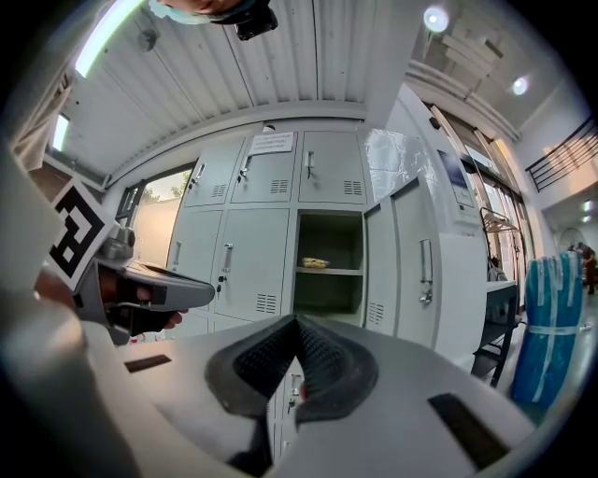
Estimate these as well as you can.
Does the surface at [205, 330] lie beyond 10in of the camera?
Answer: yes
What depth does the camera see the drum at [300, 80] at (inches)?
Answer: The camera can't see the drum from here.
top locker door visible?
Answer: yes
